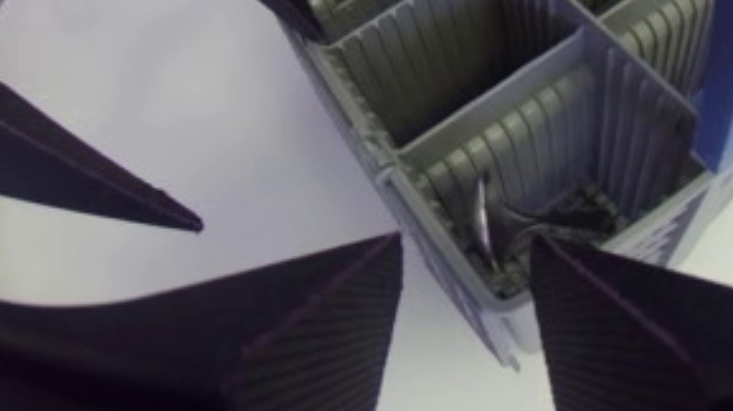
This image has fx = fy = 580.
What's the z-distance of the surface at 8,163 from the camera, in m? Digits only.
0.12
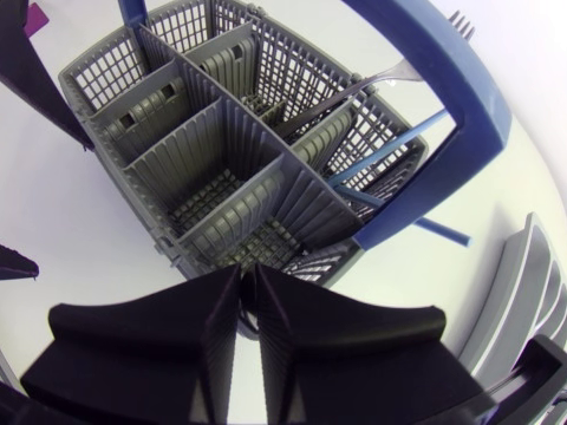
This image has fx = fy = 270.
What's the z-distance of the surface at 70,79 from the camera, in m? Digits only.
0.13
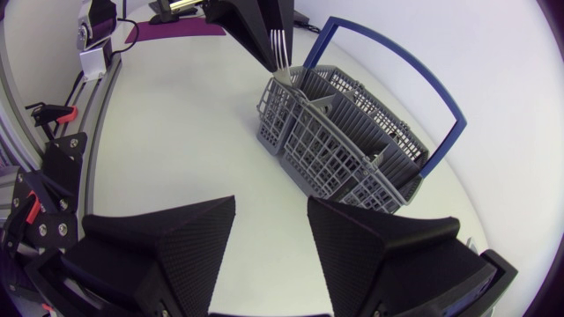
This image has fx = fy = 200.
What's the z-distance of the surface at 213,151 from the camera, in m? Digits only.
0.28
